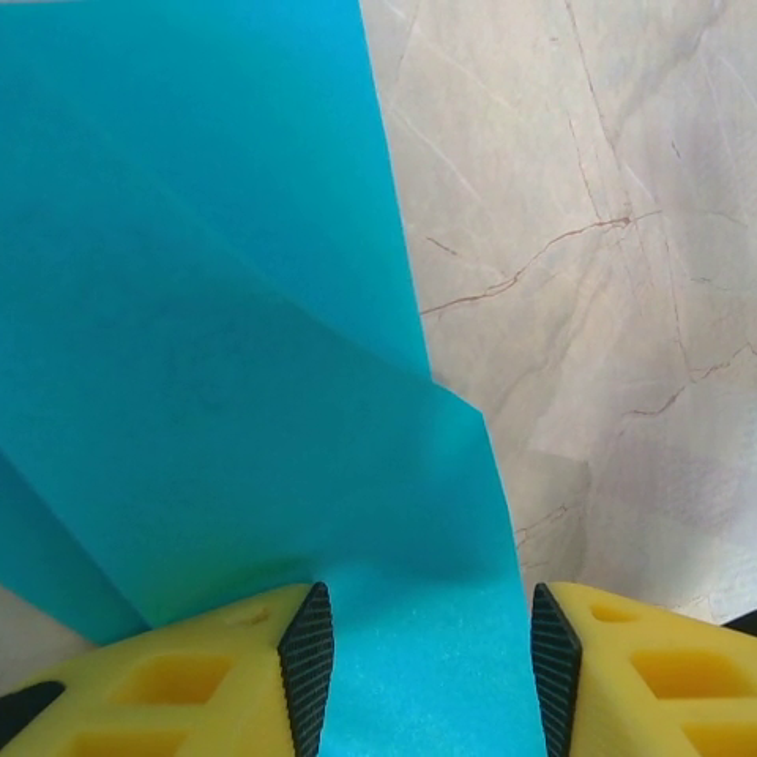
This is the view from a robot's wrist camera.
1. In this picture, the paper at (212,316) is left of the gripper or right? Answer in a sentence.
The paper at (212,316) lies to the gripper's left.
